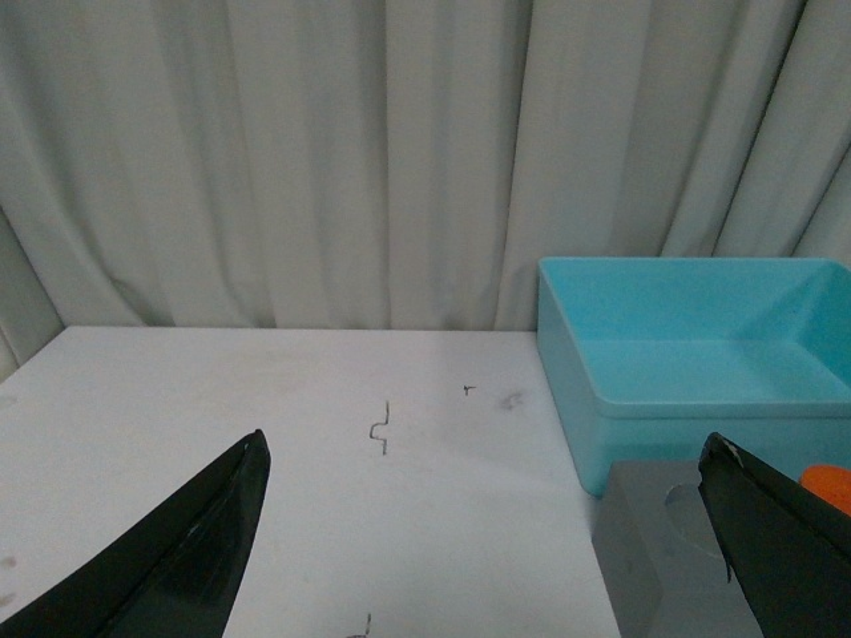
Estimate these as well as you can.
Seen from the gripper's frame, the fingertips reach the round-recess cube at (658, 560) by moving 11.4 cm right, 17.6 cm down and 10.1 cm forward.
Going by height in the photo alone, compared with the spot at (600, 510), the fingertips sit higher.
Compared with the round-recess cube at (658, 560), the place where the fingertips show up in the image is higher.
